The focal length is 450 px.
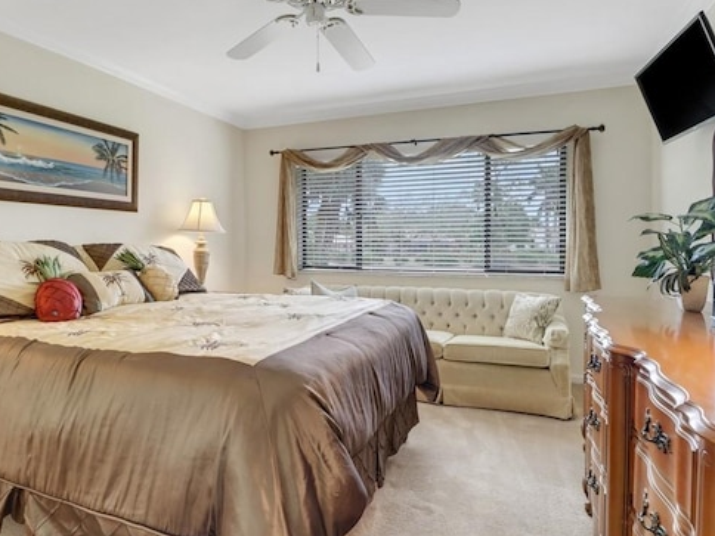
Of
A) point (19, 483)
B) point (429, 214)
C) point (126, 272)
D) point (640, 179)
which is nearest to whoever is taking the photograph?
point (19, 483)

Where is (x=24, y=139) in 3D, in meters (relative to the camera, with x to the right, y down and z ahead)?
(-2.17, -0.84, 2.86)

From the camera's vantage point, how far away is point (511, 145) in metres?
3.97

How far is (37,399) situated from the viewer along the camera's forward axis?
1584 mm

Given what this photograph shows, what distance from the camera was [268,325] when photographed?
6.88 feet

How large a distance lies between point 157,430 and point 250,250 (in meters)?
3.84

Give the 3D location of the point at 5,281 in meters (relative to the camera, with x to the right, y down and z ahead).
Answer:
(-1.77, 0.07, 2.22)

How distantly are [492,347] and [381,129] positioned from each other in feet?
7.91

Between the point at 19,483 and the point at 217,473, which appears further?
the point at 19,483

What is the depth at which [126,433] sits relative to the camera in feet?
4.73

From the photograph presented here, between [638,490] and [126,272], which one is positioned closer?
[638,490]

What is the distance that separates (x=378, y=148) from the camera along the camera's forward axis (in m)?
4.41

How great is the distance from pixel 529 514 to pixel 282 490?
1312 millimetres

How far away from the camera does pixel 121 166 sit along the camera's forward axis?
355cm

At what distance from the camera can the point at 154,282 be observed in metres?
3.00

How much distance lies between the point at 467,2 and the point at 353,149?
209 cm

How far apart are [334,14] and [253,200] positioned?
8.98 feet

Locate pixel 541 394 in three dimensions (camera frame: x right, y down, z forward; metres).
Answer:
(1.33, 0.92, 3.27)

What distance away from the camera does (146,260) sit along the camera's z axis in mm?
3170

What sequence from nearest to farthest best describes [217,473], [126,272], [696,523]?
1. [696,523]
2. [217,473]
3. [126,272]

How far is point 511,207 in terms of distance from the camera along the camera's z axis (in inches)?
162

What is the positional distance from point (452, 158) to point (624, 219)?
1.54m

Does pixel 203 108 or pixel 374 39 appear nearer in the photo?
pixel 374 39
